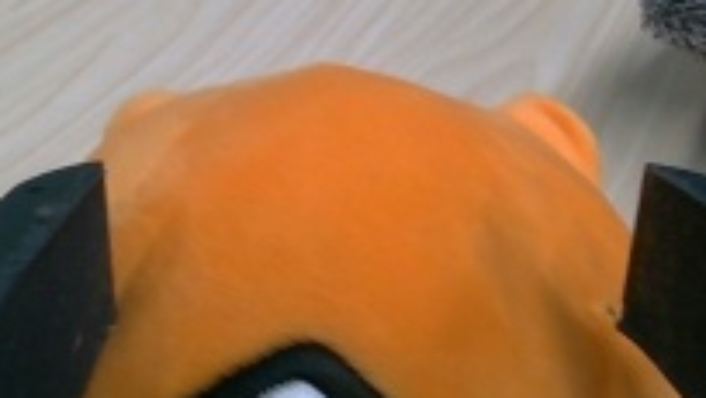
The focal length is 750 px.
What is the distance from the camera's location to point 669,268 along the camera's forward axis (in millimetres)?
96

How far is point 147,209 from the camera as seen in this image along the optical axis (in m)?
0.122

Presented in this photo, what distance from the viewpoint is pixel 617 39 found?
29.8 centimetres

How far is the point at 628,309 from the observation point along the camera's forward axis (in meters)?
0.109

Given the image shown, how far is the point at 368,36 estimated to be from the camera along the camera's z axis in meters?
0.292

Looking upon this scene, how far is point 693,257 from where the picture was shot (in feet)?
0.300

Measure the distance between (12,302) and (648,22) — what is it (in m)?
0.201

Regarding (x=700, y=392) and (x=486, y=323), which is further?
(x=486, y=323)

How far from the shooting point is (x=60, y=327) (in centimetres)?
8.1

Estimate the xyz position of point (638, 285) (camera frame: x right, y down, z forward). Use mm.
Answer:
(38, 11, 104)

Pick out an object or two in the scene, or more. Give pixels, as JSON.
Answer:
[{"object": "plush", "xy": [347, 178]}]

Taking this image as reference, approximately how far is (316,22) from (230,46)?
0.122ft

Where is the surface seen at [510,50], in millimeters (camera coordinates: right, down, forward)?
(60, -58, 291)

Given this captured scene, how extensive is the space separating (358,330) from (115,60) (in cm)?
20.6

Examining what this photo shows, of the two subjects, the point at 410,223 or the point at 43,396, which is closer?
the point at 43,396

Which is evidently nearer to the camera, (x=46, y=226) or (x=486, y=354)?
(x=46, y=226)

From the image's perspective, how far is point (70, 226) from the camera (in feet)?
0.271

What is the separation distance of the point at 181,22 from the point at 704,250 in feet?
0.801
